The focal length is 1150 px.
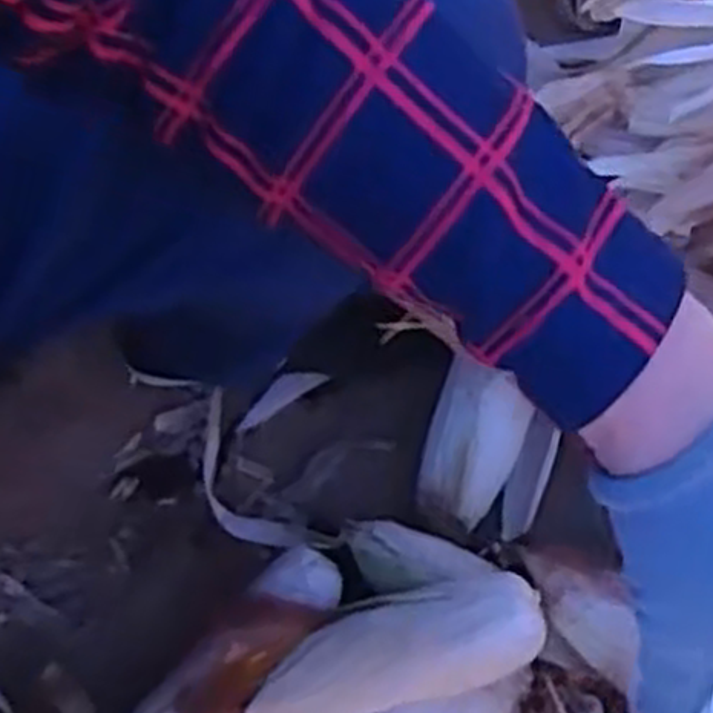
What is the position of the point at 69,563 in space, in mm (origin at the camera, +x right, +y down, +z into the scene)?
(-184, 133, 765)

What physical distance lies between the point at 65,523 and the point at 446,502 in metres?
0.25

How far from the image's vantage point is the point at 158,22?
0.989ft

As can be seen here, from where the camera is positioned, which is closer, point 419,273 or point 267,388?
point 419,273

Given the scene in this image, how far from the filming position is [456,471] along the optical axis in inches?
28.45

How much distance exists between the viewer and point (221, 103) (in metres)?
0.31

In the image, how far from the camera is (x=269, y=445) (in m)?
0.77

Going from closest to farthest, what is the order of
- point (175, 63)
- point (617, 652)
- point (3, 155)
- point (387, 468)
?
1. point (175, 63)
2. point (3, 155)
3. point (617, 652)
4. point (387, 468)

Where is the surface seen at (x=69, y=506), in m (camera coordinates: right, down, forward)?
(-0.187, 0.098, 0.773)

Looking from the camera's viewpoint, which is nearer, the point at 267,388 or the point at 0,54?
the point at 0,54

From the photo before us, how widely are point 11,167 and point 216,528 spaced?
0.41 m

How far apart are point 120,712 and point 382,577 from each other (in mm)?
180

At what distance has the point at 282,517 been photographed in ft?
2.49

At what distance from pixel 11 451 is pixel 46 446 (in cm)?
2.3

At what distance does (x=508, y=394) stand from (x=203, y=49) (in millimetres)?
446

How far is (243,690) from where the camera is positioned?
0.67m

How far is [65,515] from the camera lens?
77.1 cm

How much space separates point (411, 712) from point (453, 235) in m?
0.43

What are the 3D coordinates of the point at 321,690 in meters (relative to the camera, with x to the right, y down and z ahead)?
(-0.019, 0.185, 0.653)

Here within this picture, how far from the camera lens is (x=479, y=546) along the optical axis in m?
0.71

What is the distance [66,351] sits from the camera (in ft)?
2.55

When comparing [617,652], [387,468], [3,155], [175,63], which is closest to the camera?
[175,63]

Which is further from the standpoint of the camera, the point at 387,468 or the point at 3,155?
the point at 387,468
